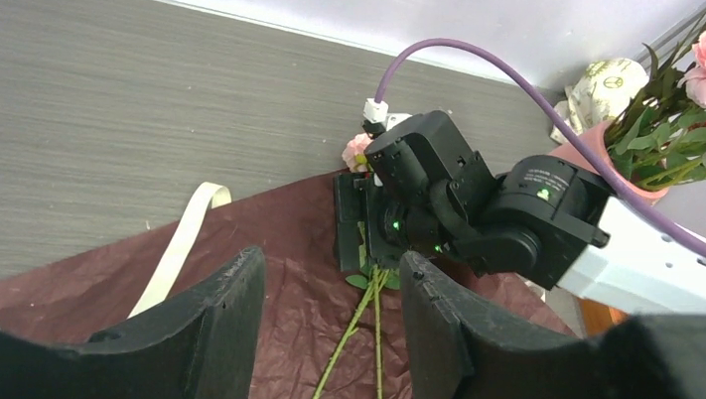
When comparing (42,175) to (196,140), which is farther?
(196,140)

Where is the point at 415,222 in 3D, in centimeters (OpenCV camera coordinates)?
(5.2, 2.0, 36.1)

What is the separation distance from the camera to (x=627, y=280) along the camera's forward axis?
0.865 feet

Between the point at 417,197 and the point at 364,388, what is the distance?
0.890ft

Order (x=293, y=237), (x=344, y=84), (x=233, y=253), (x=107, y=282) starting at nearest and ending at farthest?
(x=107, y=282), (x=233, y=253), (x=293, y=237), (x=344, y=84)

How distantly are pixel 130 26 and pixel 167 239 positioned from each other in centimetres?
33.1

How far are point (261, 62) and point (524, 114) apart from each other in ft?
1.68

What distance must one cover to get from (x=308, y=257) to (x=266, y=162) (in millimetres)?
145

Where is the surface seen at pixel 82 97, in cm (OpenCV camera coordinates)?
(-33.8, -12.7, 52.2)

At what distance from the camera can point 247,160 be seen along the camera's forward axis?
570mm

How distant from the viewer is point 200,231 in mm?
499

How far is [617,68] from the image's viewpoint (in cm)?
80.1

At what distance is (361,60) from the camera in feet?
2.44

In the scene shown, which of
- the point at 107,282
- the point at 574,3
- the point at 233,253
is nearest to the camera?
the point at 107,282

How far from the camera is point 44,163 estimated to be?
47.0 centimetres

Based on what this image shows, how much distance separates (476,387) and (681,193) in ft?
3.10

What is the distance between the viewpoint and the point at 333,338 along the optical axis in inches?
19.66

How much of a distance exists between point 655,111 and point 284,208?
40.0 centimetres

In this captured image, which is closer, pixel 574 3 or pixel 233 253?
pixel 233 253

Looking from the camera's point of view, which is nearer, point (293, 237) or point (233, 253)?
point (233, 253)

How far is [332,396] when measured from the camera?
0.47 meters

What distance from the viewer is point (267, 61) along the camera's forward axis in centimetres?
66.3

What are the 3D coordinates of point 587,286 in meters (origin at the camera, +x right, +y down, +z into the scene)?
(0.151, 0.056, 0.280)
